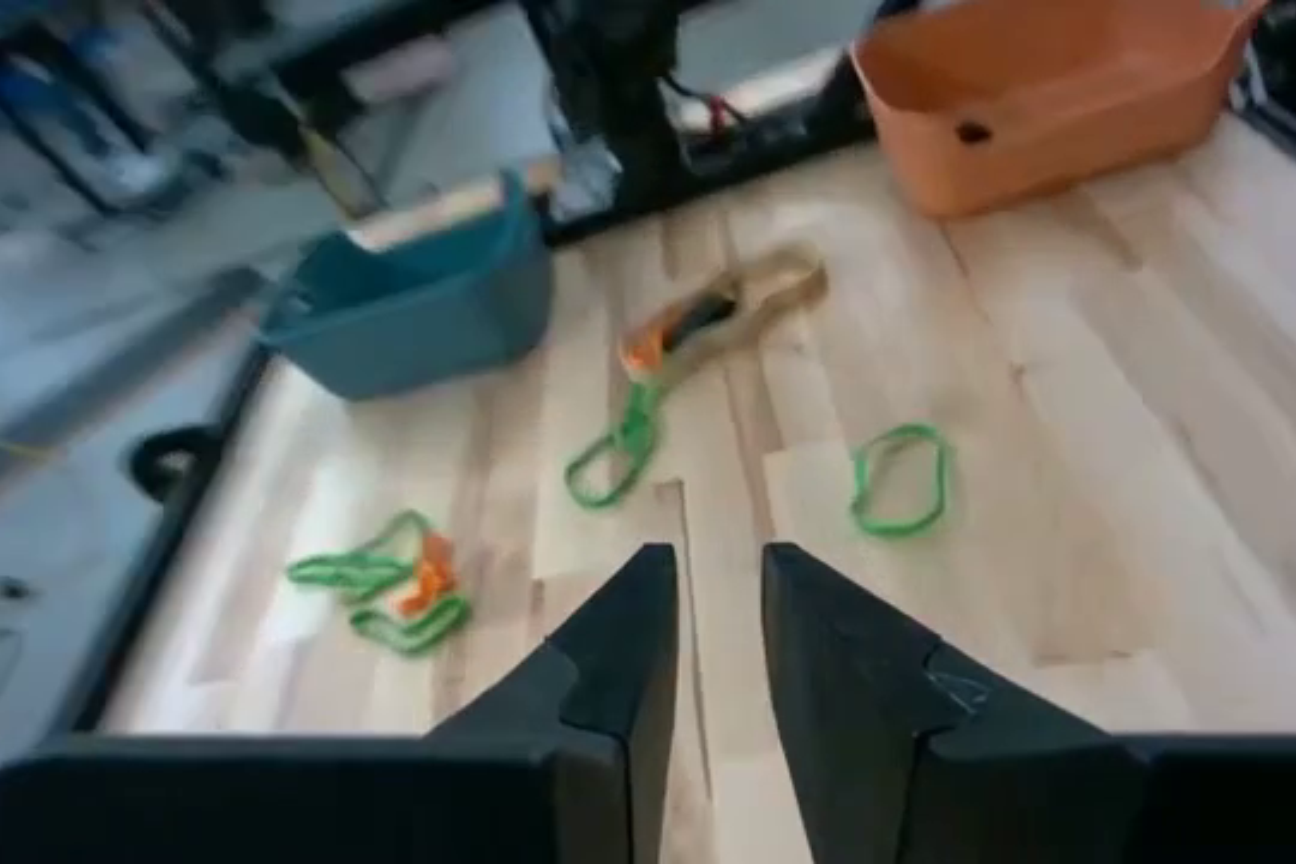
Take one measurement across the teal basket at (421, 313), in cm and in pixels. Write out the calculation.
Actual size ≈ 19.9 cm
Edges: (277, 350), (549, 253)
Size in pixels = √((549 − 277)² + (350 − 253)²) = 289 px
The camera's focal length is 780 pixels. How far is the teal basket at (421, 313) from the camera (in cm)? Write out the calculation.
Distance from the camera = focal length × actual size / size in pixels = 780 × 19.9 / 289 = 53.7 cm
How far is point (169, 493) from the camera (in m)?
0.560
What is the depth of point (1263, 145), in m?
0.437
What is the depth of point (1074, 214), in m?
0.454
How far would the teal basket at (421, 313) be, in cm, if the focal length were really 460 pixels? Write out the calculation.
Distance from the camera = focal length × actual size / size in pixels = 460 × 19.9 / 289 = 31.7 cm
